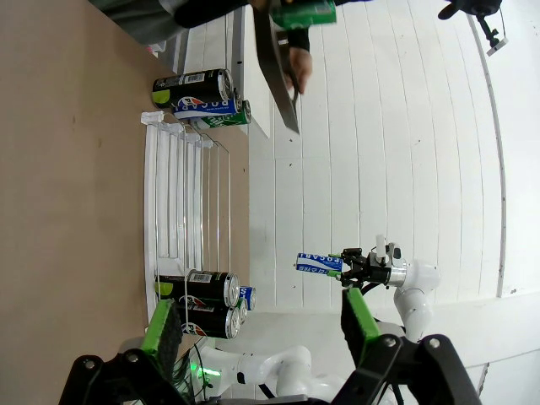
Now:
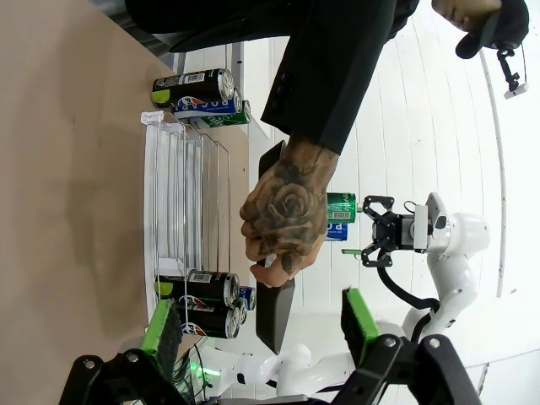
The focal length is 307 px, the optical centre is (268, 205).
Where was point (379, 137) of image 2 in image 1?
[379, 137]
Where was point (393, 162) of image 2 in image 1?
[393, 162]
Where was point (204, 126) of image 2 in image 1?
[204, 127]
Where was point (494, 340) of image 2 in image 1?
[494, 340]
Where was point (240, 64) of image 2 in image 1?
[240, 64]
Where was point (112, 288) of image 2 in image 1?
[112, 287]
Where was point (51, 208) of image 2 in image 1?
[51, 208]
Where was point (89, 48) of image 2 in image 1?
[89, 48]
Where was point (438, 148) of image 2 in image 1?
[438, 149]
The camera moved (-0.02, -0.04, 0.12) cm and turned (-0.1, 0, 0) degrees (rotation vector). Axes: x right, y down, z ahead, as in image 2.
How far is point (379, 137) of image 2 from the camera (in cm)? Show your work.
Same point in image 1: (379, 137)
Lens distortion: too large to triangulate
Depth ≈ 206.8 cm
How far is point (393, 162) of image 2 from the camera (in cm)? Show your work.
Same point in image 1: (393, 162)
Lens distortion: too large to triangulate
Depth ≈ 205.2 cm
